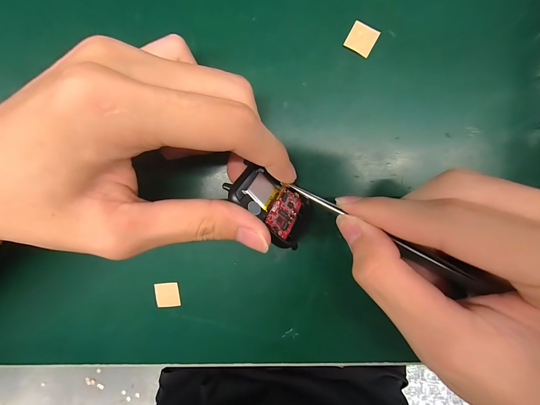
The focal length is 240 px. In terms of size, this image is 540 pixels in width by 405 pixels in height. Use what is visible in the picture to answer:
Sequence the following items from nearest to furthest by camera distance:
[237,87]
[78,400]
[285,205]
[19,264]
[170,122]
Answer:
1. [170,122]
2. [237,87]
3. [285,205]
4. [19,264]
5. [78,400]

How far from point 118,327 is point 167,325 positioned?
1.30 inches

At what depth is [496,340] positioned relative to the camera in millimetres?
86

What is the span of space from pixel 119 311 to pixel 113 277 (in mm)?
24

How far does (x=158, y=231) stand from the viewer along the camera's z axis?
0.101 meters

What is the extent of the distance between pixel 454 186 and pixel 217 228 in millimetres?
100

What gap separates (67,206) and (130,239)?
0.025 meters

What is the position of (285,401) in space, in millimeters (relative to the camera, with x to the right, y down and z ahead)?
(18, 232, 284)

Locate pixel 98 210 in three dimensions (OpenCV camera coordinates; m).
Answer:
(-0.067, 0.003, 0.095)

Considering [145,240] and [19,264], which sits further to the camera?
[19,264]

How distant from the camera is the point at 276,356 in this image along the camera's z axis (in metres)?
0.156

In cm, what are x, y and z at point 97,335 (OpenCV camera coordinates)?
(-11.4, 8.8, 16.2)

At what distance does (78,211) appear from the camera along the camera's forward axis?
9.3 cm

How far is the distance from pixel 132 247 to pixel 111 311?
3.67 inches

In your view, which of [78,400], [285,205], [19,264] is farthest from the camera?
[78,400]

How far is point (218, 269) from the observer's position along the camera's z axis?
0.153 m

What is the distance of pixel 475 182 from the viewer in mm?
95

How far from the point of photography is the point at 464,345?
8.7 cm

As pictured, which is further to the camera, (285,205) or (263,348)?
(263,348)

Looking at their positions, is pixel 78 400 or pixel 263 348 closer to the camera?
pixel 263 348

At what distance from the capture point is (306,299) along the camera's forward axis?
15.0 cm

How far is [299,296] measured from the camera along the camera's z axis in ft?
0.493

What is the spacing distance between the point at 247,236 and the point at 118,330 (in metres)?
0.123
